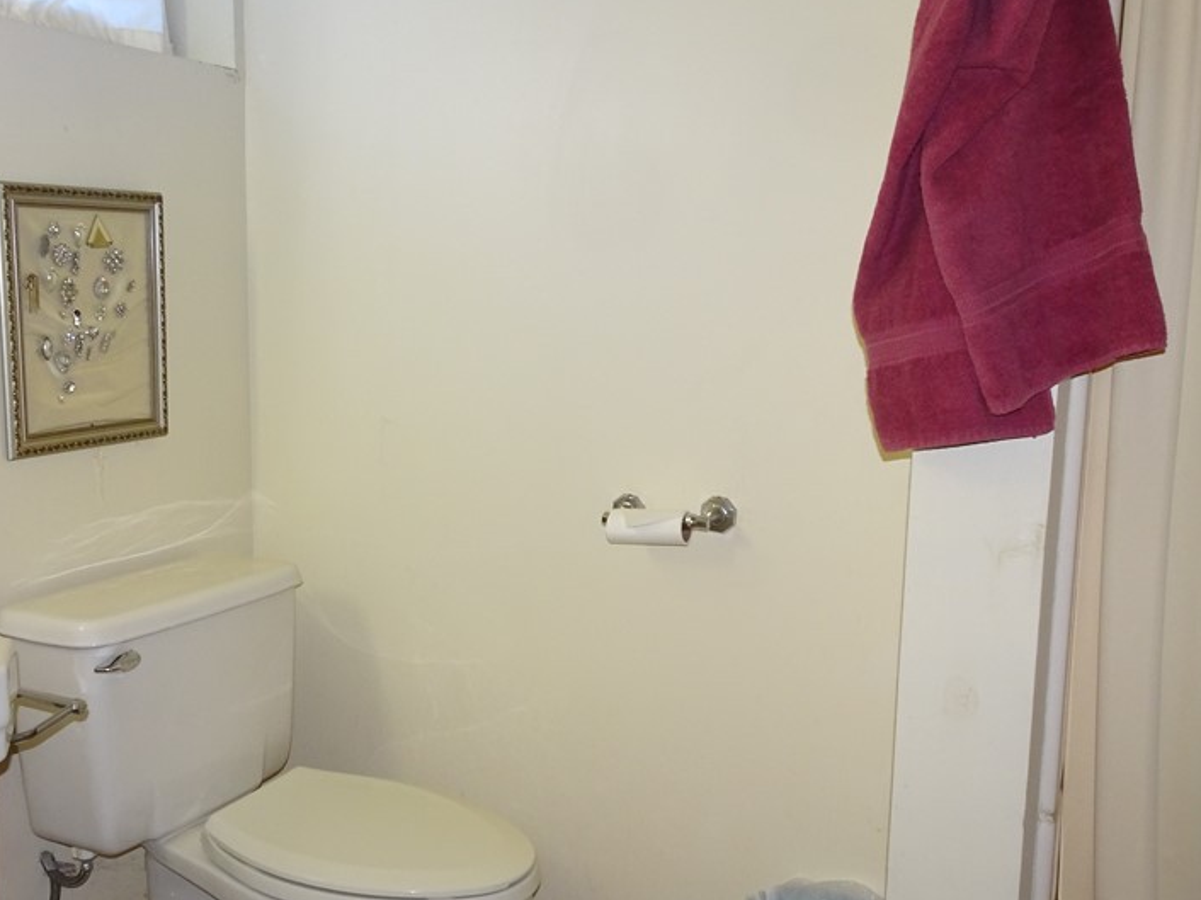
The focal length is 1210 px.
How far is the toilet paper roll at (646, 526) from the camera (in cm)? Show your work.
Opposite edges: (603, 528), (685, 530)
Real size ≈ 11.6 cm
Size in pixels = sqrt((685 - 603)^2 + (530 - 528)^2) = 82 px
Depth = focal length * real size / size in pixels = 1210 * 11.6 / 82 = 171.2 cm
